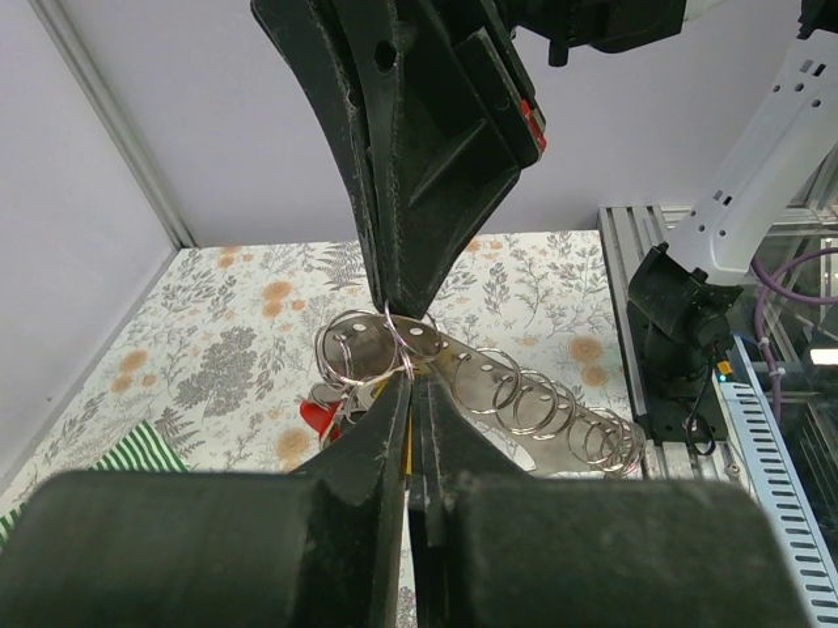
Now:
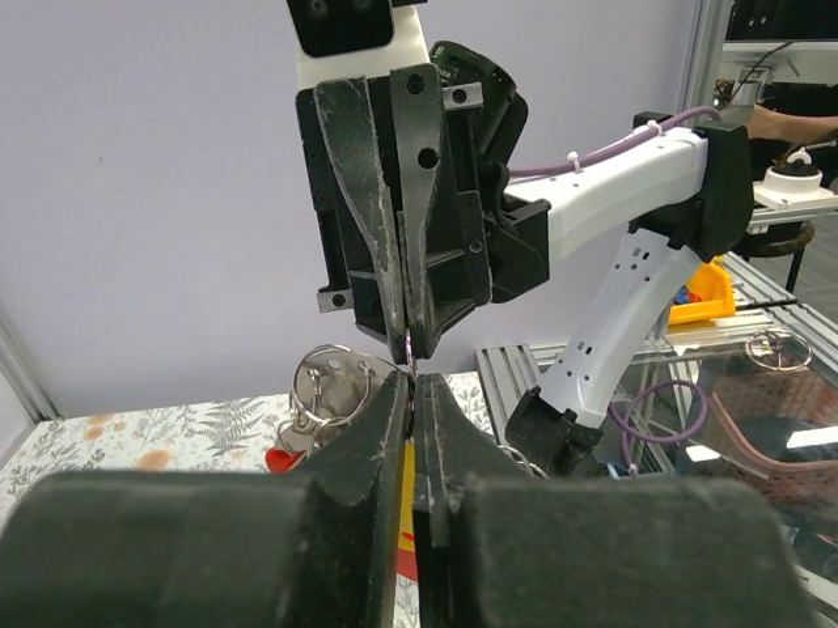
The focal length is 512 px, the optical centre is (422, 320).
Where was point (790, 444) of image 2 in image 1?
out of view
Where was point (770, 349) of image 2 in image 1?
out of view
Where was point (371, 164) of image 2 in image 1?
moved
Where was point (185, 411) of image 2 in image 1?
[304, 248]
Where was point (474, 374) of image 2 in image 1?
[595, 233]
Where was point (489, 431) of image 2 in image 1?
[605, 290]
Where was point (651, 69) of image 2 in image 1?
out of view
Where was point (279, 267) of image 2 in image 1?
hidden
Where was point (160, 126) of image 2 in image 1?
out of view
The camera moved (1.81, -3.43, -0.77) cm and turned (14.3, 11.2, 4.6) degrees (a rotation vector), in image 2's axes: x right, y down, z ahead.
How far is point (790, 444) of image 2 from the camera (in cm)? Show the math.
Same point in image 1: out of view, so can't triangulate
Depth ≈ 63.7 cm
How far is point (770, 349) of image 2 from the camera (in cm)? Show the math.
Same point in image 1: out of view, so can't triangulate
Depth ≈ 79.0 cm
